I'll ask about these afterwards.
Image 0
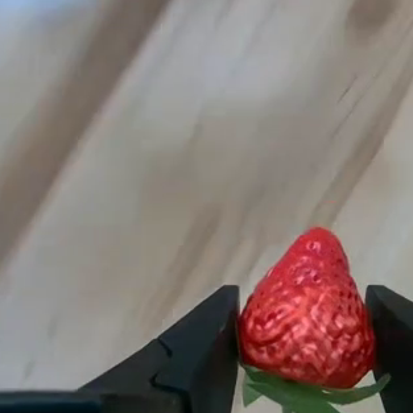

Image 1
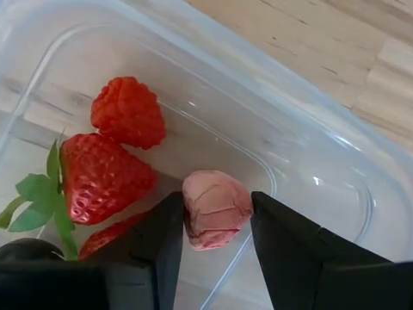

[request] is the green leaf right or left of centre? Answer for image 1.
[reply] left
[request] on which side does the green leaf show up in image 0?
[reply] right
